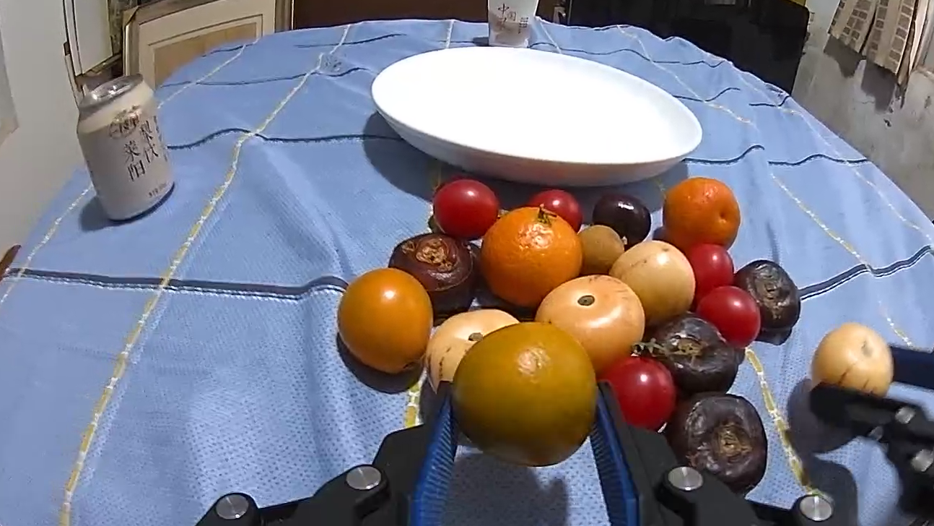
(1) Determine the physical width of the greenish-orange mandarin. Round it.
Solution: Roughly 3 centimeters
